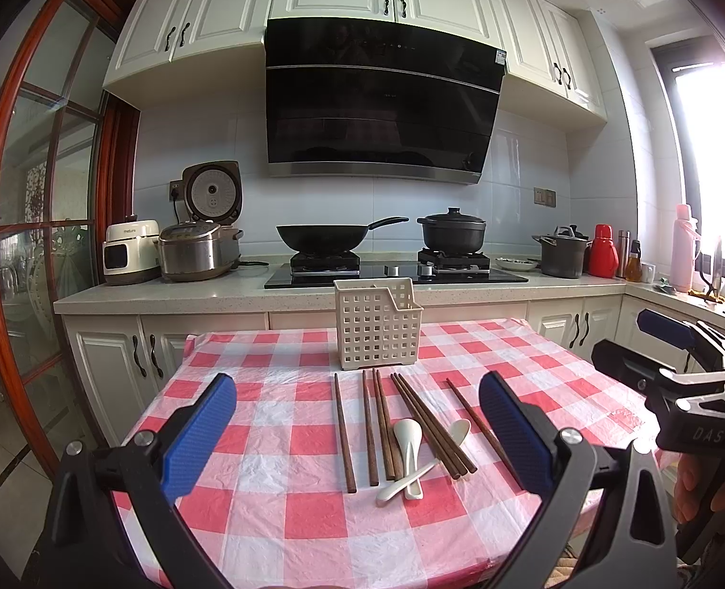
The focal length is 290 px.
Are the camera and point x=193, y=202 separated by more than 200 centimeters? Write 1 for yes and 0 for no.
0

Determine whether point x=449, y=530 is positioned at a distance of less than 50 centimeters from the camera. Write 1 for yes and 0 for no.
1

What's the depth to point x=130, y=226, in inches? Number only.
30.6

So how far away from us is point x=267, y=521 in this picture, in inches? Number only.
8.0

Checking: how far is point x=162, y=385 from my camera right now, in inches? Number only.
27.2

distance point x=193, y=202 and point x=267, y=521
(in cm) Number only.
118.8

